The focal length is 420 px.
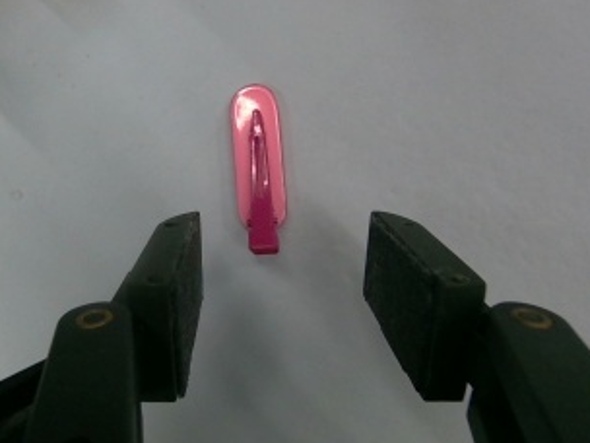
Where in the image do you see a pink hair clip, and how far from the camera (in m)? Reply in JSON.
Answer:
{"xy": [259, 166], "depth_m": 0.129}

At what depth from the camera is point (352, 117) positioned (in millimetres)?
134

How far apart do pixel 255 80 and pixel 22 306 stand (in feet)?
0.351

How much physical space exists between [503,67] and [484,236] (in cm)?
5.2

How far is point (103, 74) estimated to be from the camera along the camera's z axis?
13.4 centimetres

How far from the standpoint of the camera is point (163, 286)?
0.068m

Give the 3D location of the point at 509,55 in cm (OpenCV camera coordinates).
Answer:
(6.5, -5.0, 13.5)

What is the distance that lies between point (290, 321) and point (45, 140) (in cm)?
10.0

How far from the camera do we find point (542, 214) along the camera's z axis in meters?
0.134

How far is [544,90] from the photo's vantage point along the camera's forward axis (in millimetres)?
135

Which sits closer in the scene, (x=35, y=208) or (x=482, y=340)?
(x=482, y=340)

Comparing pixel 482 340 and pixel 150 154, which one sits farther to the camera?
pixel 150 154

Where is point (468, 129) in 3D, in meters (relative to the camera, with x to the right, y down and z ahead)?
(0.052, -0.028, 0.134)

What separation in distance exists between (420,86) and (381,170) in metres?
0.028

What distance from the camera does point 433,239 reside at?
0.088m

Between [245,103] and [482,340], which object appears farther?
[245,103]

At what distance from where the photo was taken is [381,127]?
5.27 inches

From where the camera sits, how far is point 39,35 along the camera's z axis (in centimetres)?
13.4
